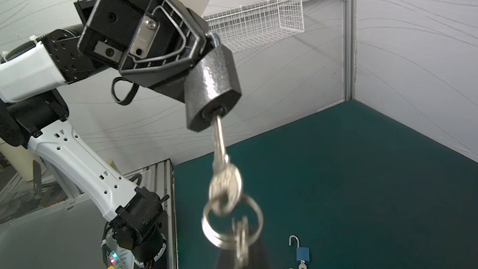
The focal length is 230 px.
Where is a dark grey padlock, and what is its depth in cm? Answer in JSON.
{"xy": [212, 83], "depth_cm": 10.4}
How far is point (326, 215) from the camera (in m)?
0.513
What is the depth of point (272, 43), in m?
0.777
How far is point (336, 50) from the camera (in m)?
0.858
